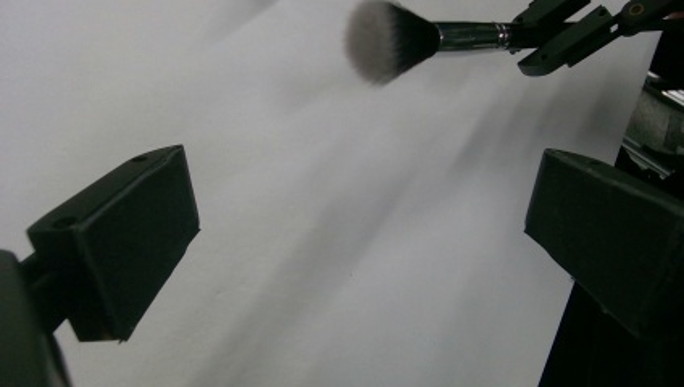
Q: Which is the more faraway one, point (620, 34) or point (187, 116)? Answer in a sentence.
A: Of point (620, 34) and point (187, 116), the one sitting further away is point (187, 116).
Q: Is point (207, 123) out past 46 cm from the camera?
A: Nope.
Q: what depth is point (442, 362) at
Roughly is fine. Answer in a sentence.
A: The distance between the lens and point (442, 362) is 17 cm.
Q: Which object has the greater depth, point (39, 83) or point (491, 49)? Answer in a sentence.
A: Between point (39, 83) and point (491, 49), the more distant from the lens is point (39, 83).
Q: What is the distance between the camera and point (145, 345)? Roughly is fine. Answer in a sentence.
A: The camera sees point (145, 345) at a depth of 15 cm.
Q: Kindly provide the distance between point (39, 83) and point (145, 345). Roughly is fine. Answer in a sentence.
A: The 3D distance between point (39, 83) and point (145, 345) comes to 16 cm.
